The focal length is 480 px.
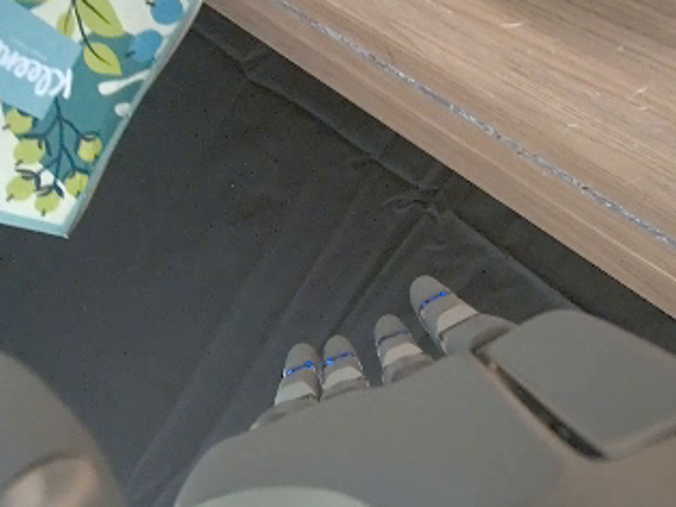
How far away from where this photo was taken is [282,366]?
757 millimetres

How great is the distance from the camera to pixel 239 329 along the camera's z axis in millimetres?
789

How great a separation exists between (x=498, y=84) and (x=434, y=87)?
0.343 ft

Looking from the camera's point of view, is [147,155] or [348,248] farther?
[147,155]

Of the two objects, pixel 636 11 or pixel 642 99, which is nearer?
pixel 636 11

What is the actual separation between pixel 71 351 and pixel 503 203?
812mm

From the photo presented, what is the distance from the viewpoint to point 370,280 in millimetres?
725

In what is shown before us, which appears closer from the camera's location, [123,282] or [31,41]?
[31,41]

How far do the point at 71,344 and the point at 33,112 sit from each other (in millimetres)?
846

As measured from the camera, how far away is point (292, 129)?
0.802 m

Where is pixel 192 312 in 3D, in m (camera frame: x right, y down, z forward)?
(-0.254, 0.096, 0.824)

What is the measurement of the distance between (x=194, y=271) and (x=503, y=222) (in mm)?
510

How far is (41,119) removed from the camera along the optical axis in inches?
7.67

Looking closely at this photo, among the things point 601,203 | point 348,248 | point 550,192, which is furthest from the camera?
point 348,248

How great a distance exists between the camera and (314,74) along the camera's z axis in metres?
0.768

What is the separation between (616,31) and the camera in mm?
202

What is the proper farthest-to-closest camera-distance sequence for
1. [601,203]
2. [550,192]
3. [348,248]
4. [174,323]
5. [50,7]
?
1. [174,323]
2. [348,248]
3. [550,192]
4. [601,203]
5. [50,7]

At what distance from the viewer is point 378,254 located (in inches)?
28.57

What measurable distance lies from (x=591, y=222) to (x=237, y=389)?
56.2 cm

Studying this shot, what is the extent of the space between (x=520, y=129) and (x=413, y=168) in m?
0.349

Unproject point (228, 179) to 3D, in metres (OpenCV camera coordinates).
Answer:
(-0.190, -0.116, 0.832)

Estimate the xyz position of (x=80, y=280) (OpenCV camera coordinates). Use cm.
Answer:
(-50.2, 5.0, 92.2)

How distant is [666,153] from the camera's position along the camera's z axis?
0.859 ft
